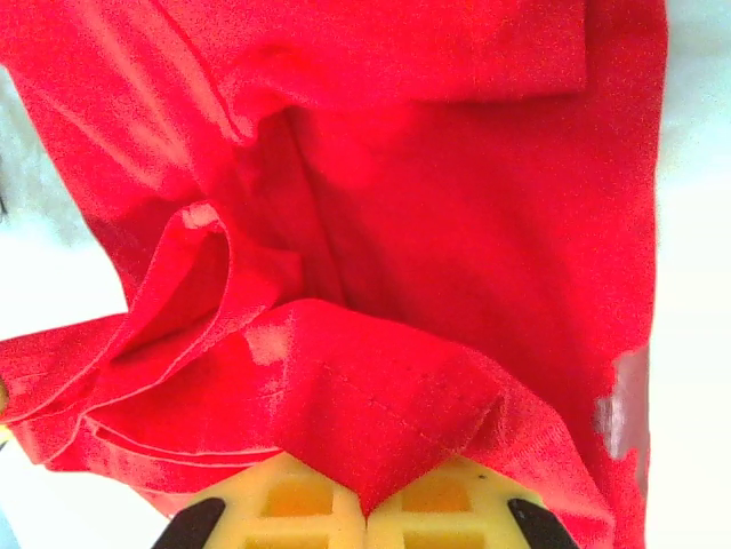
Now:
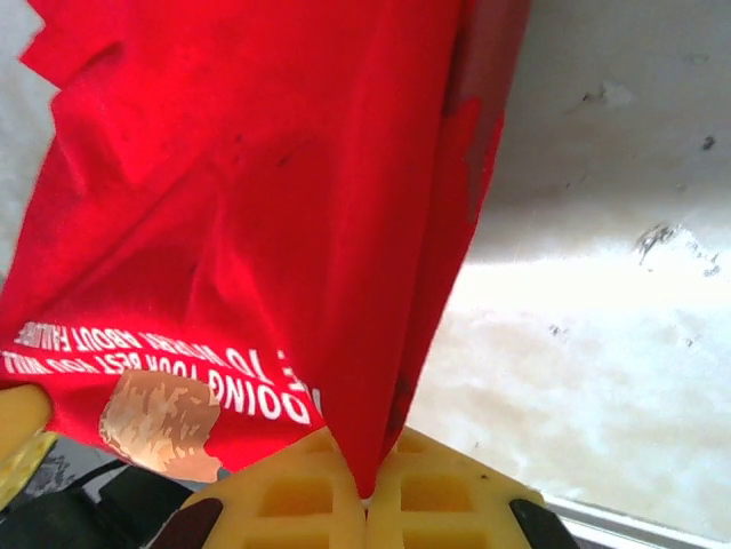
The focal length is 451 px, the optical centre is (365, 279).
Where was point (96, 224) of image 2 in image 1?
out of view
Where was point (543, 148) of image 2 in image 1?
out of view
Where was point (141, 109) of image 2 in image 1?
out of view
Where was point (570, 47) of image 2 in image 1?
out of view
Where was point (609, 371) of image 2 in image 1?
out of view
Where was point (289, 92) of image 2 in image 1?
out of view
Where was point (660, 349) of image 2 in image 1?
out of view
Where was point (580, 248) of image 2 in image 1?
out of view
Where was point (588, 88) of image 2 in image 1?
out of view
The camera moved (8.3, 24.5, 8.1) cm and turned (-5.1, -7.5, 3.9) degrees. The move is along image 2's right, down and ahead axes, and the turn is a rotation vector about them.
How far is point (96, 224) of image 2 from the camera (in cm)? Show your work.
Same point in image 1: out of view, so can't triangulate
Depth by eye: about 18.8 cm
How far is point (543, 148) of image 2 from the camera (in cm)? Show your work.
Same point in image 1: out of view, so can't triangulate
Depth by eye: about 12.2 cm
